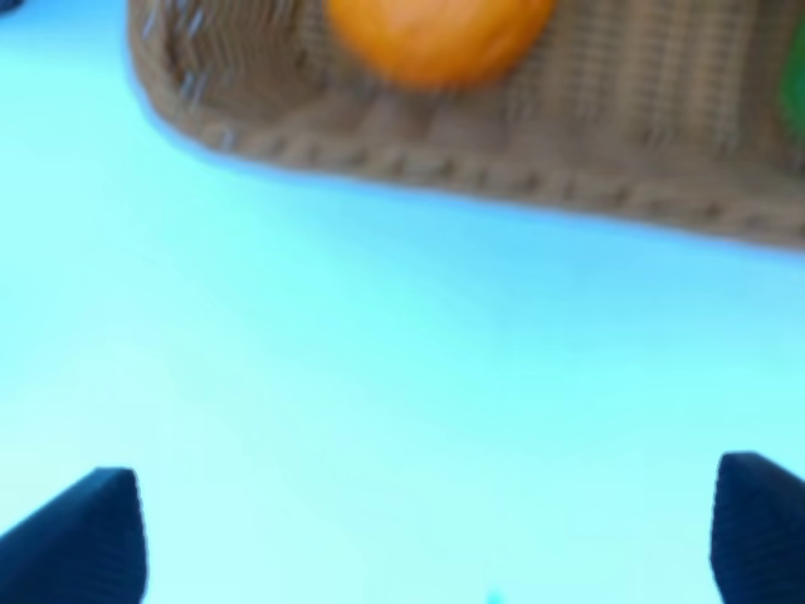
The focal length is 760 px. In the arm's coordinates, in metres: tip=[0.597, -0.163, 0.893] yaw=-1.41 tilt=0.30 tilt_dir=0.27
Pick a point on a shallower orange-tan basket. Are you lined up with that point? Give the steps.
Shallower orange-tan basket: at (638, 113)
Spot straight below the gripper: (426, 350)
Gap right in the picture ≈ 0.072 m
Gap up in the picture ≈ 0.083 m
Picture right, in the arm's axes = (cos(yaw), sin(yaw)) = (cos(-1.41), sin(-1.41)) = (0.160, -0.987)
Picture up, in the arm's axes = (-sin(yaw), cos(yaw)) = (0.987, 0.160)
Move = gap right * picture right + gap up * picture up = 0.072 * (0.160, -0.987) + 0.083 * (0.987, 0.160) = (0.093, -0.058) m
Target = tip + move = (0.597, -0.163) + (0.093, -0.058) = (0.690, -0.221) m
Distance to move = sqrt(0.093^2 + (-0.058)^2) = 0.110 m
Lined up (within 0.02 m)? 0.110 >= 0.02, so no
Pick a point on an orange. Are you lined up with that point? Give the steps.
Orange: at (418, 43)
Spot straight below the gripper: (426, 350)
Gap right in the picture ≈ -0.002 m
Gap up in the picture ≈ 0.096 m
Picture right, in the arm's axes = (cos(yaw), sin(yaw)) = (cos(-1.41), sin(-1.41)) = (0.160, -0.987)
Picture up, in the arm's axes = (-sin(yaw), cos(yaw)) = (0.987, 0.160)
Move = gap right * picture right + gap up * picture up = -0.002 * (0.160, -0.987) + 0.096 * (0.987, 0.160) = (0.094, 0.017) m
Target = tip + move = (0.597, -0.163) + (0.094, 0.017) = (0.691, -0.146) m
Distance to move = sqrt(0.094^2 + 0.017^2) = 0.096 m
Lined up (within 0.02 m)? 0.096 >= 0.02, so no
